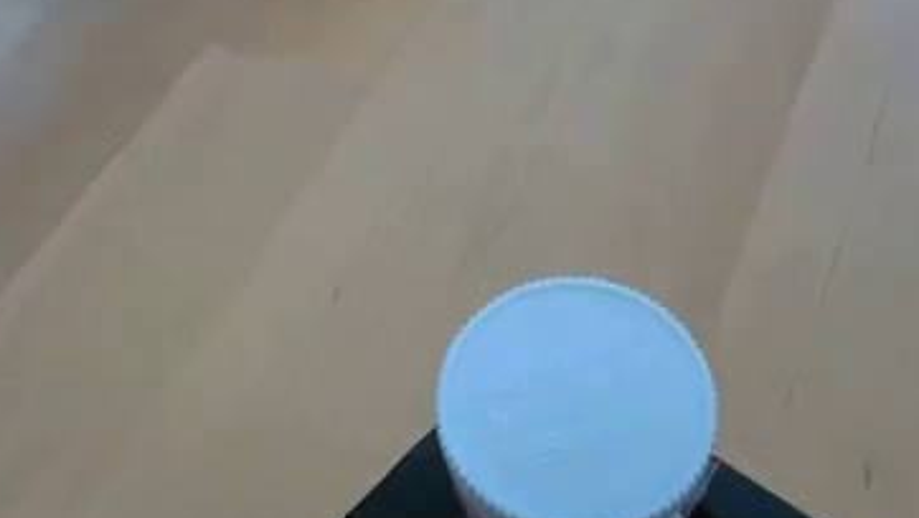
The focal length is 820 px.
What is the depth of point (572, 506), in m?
0.074
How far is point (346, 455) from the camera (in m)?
0.152
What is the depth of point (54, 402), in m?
0.162
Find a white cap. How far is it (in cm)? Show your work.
Position in the image: (575, 384)
Edge pixels: (447, 352), (706, 482)
Apparent span = √((706 - 447)² + (482 - 352)²) = 290 px
Real span ≈ 2.7 cm
Distance from the camera = focal length × real span / apparent span = 820 × 2.7 / 290 = 7.6 cm
